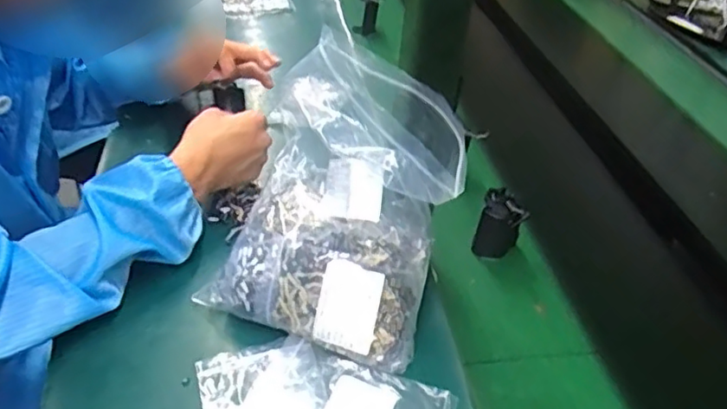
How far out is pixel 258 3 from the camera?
1.13m

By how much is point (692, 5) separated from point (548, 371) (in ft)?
3.42

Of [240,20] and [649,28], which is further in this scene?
[649,28]

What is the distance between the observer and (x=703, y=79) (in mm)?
1167

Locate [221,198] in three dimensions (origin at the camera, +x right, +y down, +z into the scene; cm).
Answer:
(-15.7, -0.7, 68.5)

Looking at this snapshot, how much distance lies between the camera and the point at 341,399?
49.9cm

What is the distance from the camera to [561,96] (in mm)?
952

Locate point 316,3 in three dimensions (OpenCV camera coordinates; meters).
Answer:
(-0.086, -0.367, 1.126)

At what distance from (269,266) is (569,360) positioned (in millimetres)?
282

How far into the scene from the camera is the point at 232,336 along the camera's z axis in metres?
0.56

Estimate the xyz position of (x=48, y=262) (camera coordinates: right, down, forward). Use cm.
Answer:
(-27.0, 5.0, 52.8)

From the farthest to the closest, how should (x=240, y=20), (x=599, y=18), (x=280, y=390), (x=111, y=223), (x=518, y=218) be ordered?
(x=599, y=18) > (x=240, y=20) > (x=518, y=218) > (x=111, y=223) > (x=280, y=390)

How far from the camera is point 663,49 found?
1.27 m

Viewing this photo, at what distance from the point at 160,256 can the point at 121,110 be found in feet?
1.02

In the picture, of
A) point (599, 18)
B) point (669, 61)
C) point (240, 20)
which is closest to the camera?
point (240, 20)

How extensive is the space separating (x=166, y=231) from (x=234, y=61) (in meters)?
0.22

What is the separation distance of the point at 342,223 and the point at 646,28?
42.62 inches

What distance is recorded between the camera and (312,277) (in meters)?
0.51

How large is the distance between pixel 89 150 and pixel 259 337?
73.4 centimetres

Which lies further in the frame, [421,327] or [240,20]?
[240,20]

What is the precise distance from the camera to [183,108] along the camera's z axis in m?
0.79

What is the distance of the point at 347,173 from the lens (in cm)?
51.8

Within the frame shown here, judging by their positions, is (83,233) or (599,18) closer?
(83,233)
